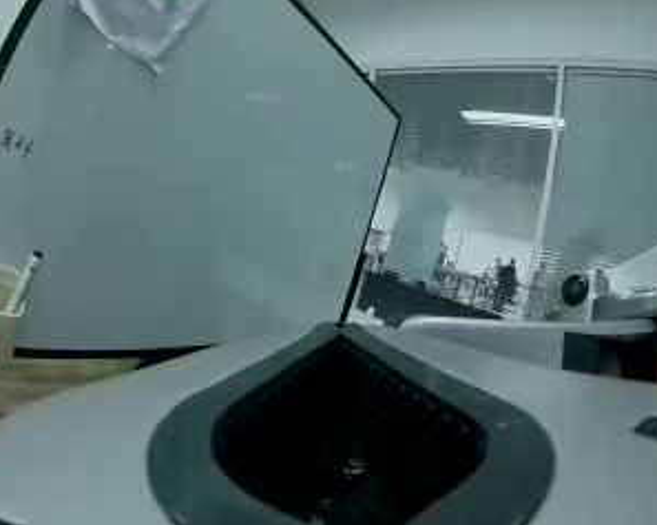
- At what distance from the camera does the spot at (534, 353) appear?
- Around 113 mm
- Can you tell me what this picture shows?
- A wide-angle view of an office-like room with a large whiteboard on the left, a glass partition with blinds on the right, and a grey device with a dark opening in the foreground.
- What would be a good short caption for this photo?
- Whiteboard beside a glass office partition
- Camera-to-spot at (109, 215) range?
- Around 531 mm
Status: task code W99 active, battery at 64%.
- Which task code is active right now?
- W99
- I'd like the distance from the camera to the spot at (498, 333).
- Around 116 mm
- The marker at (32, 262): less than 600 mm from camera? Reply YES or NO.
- YES
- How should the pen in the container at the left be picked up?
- Grip it gently near its dark top end and lift it straight out of the container.
